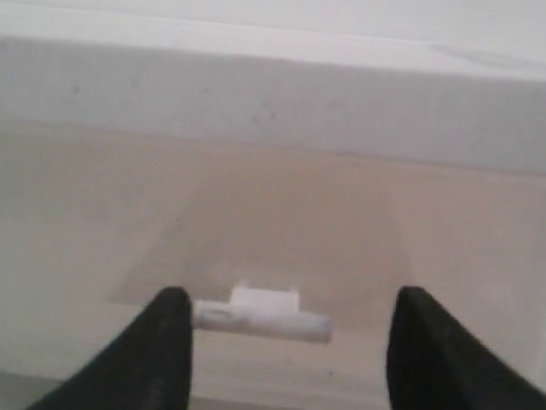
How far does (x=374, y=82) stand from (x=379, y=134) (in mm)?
10

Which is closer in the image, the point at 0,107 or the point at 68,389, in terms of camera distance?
the point at 68,389

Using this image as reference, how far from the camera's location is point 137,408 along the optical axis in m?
0.08

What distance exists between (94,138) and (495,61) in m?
0.28

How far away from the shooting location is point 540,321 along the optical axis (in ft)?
0.44

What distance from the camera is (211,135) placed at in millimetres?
115

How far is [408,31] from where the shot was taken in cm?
33.5

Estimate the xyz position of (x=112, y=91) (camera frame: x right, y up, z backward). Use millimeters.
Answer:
(-32, 23, -114)

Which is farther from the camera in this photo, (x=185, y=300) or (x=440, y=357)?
(x=185, y=300)

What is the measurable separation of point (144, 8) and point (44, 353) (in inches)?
10.03

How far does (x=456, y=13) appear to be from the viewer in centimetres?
32.7

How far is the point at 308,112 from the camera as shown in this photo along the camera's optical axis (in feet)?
0.36

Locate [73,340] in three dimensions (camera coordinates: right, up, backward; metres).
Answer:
(-0.051, -0.035, -0.153)

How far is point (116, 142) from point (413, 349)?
72 millimetres

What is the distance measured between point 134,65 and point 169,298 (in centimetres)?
4.6

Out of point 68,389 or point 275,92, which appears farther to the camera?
point 275,92

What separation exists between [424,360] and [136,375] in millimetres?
47

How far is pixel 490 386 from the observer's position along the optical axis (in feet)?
0.27

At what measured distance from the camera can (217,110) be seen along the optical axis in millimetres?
113

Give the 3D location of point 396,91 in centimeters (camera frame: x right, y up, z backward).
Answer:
(2.4, 2.2, -10.7)

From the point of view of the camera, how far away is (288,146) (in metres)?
0.11
